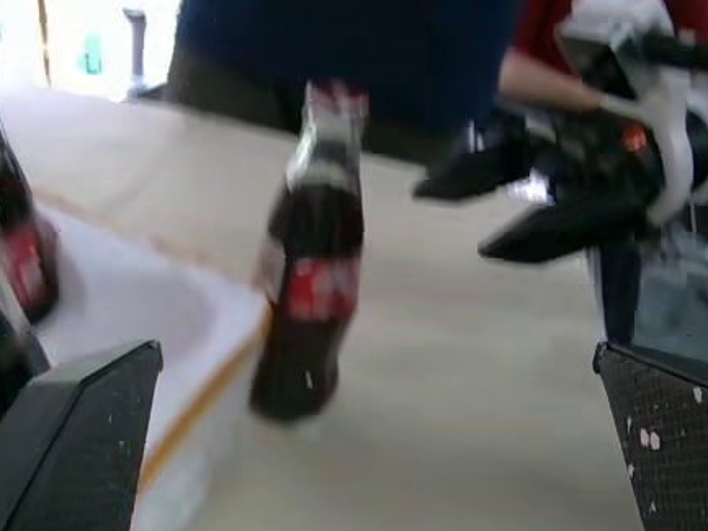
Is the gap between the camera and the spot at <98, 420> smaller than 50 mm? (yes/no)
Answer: No.
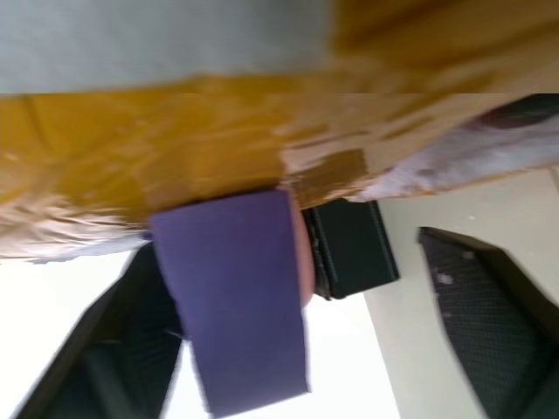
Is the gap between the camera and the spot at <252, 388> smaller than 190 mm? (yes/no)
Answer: Yes.
